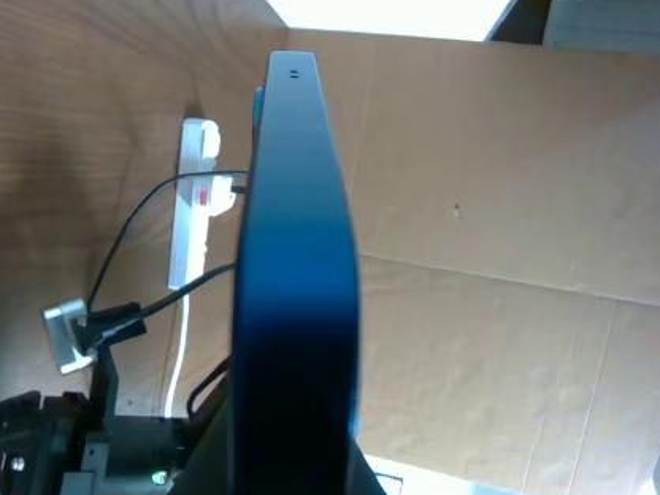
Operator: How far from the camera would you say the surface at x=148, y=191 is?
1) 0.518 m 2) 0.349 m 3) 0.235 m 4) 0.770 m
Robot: 1) 0.518 m
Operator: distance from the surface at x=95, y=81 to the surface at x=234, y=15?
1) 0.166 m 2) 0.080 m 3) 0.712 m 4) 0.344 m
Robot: 4) 0.344 m
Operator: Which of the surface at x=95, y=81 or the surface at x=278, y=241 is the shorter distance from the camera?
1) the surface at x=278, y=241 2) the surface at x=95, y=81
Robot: 1) the surface at x=278, y=241
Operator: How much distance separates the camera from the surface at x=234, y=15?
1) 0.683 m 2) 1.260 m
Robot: 1) 0.683 m
